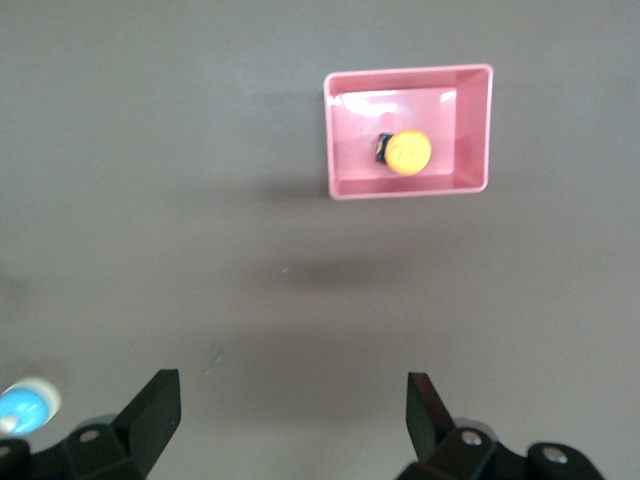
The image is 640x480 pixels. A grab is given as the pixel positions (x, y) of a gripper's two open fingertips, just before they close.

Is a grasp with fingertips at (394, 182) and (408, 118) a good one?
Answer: Yes

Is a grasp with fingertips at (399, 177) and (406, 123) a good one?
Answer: Yes

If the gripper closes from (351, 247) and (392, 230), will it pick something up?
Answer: No

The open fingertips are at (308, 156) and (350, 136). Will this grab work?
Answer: Yes

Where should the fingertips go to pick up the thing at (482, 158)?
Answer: [[400, 61], [400, 93]]

